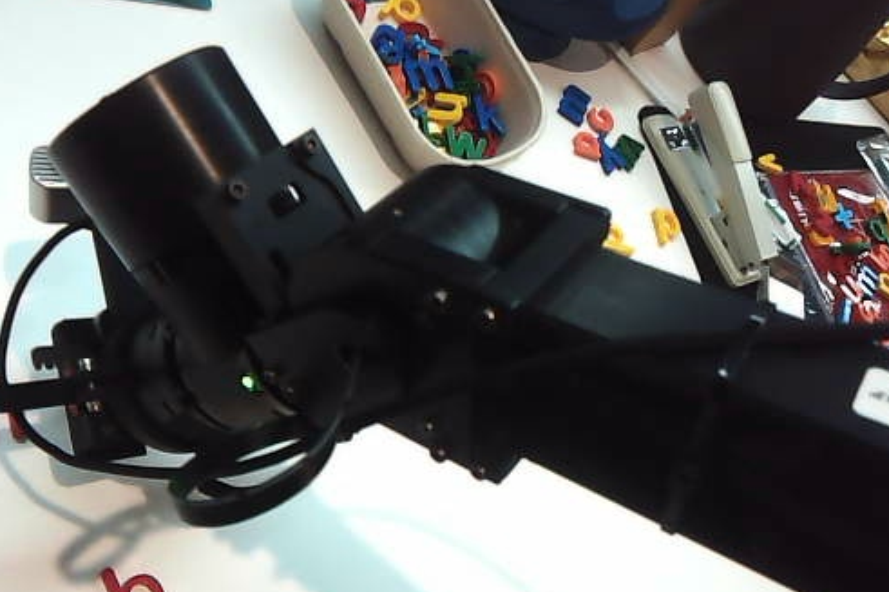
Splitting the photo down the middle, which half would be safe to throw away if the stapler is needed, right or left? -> left
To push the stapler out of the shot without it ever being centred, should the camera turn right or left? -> left
